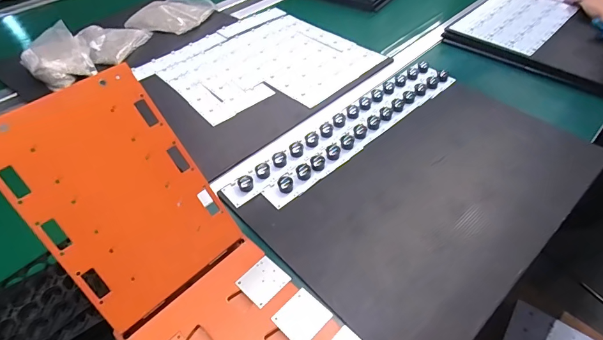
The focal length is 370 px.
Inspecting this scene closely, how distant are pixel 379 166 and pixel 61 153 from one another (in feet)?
1.358

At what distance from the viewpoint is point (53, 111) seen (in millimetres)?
361

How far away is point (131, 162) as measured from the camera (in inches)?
15.41

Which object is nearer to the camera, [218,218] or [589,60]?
[218,218]

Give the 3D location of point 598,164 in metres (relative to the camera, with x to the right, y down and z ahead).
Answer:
(0.420, -0.008, 0.525)

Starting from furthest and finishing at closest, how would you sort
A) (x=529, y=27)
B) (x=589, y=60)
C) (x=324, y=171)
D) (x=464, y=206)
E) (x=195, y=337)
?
(x=529, y=27) > (x=589, y=60) > (x=324, y=171) > (x=464, y=206) > (x=195, y=337)

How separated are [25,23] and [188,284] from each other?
1.120 meters

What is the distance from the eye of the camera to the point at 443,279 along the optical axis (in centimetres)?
43.1

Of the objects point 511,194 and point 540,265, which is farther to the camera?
point 540,265

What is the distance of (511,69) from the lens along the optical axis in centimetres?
71.9

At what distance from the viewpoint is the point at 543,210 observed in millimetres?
492

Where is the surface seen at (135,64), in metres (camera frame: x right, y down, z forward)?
(-0.344, -0.217, 0.769)

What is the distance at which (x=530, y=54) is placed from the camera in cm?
72.2

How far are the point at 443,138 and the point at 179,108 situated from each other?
46.0 centimetres

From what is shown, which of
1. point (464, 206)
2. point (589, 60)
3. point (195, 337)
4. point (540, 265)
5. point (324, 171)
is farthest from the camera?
point (540, 265)

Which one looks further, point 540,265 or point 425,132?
point 540,265

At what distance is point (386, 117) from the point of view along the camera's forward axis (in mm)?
627

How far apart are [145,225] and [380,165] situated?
0.346 metres

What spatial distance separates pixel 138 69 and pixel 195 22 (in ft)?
0.704

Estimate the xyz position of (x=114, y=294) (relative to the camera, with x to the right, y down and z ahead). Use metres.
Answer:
(-0.187, 0.124, 0.371)

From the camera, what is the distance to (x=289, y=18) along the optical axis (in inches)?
35.59

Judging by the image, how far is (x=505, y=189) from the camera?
1.709 feet

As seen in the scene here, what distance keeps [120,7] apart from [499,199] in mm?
1348
